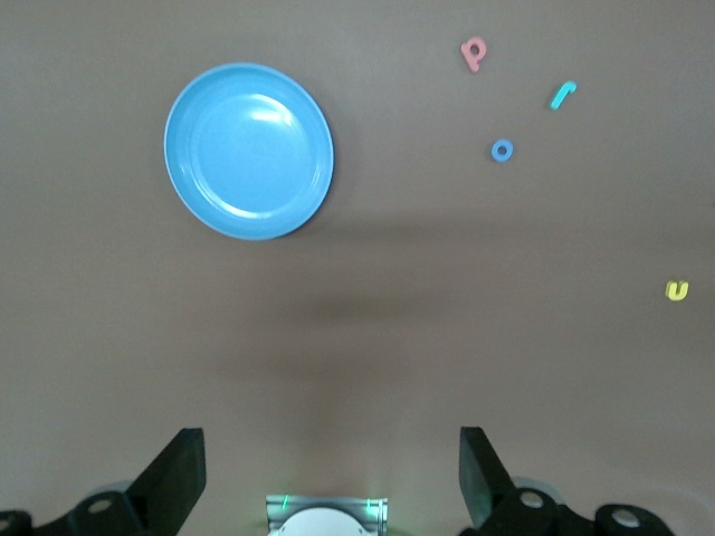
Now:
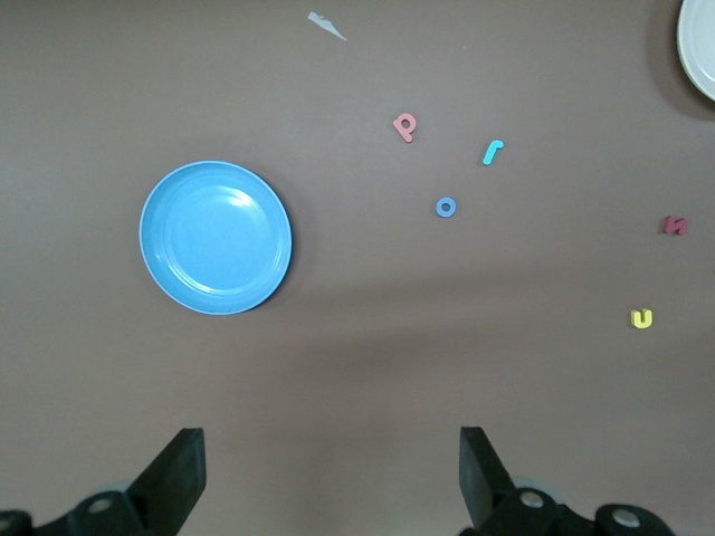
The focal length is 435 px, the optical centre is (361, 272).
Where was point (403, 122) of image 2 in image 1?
[472, 47]
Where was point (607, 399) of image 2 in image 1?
[624, 365]
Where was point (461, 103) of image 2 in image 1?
[540, 33]
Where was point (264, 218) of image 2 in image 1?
[303, 138]
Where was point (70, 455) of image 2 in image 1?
[74, 365]
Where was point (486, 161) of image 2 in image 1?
[554, 105]
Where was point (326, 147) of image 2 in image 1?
[382, 66]
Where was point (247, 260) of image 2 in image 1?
[280, 183]
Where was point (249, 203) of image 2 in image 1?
[289, 119]
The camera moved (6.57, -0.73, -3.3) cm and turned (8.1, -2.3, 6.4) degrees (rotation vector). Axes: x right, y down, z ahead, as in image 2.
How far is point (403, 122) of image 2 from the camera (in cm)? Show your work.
Match in image 1: (472, 47)
Lens distortion: small
Corrected for the turn = (472, 47) rotated by (-8.1, 2.3, -6.4) degrees = (462, 107)
Disparity in x = 462 - 403 = 59 px
Pixels from centre = 462 - 361 = 101 px
Depth = (focal length × move right - pixels from centre × move ahead) / disparity = (435 × 6.57 - 101 × (-3.3)) / 59 = (2857.95 - (-333.3)) / 59 = 3191.25 / 59 = 54.1 cm
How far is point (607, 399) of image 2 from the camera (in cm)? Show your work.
Match in image 1: (624, 365)
Lens distortion: small
Corrected for the turn = (624, 365) rotated by (-8.1, 2.3, -6.4) degrees = (672, 402)
Disparity in x = 672 - 607 = 65 px
Pixels from centre = 672 - 361 = 311 px
Depth = (focal length × move right - pixels from centre × move ahead) / disparity = (435 × 6.57 - 311 × (-3.3)) / 65 = (2857.95 - (-1026.3)) / 65 = 3884.25 / 65 = 59.8 cm
